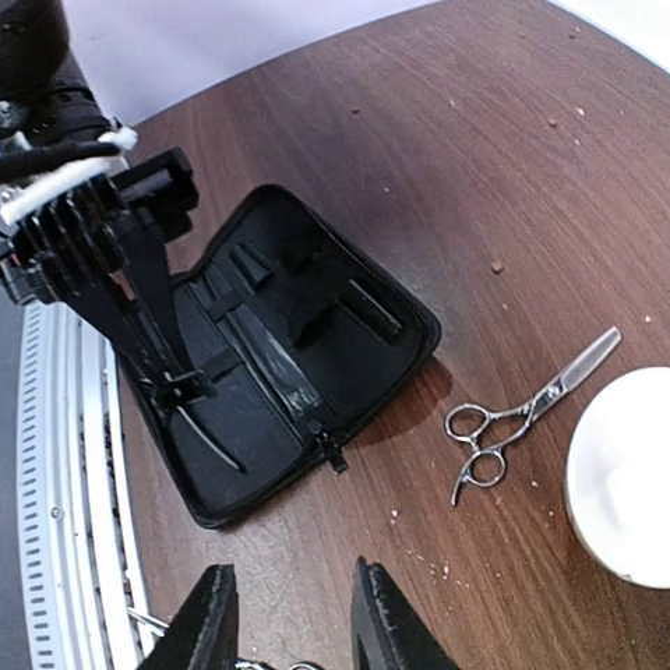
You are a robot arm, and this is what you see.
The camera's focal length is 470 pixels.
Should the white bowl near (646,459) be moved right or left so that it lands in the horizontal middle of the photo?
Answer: left
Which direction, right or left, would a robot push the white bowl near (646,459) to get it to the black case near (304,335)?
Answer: left
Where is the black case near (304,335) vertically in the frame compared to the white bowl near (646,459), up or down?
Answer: up
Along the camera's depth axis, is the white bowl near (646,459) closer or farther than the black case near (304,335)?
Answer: closer
